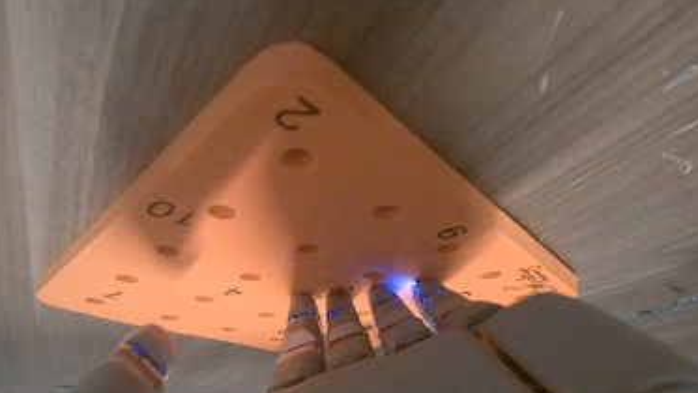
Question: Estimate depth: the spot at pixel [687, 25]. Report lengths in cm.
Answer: 7.7 cm

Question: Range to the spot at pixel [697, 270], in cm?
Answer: 14.7 cm

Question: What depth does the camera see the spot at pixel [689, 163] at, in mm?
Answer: 105 mm

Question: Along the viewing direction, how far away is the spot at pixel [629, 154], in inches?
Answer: 4.0 in

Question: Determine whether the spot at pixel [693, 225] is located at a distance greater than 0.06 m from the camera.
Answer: Yes

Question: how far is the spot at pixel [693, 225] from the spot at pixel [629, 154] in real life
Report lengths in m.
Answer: 0.045 m

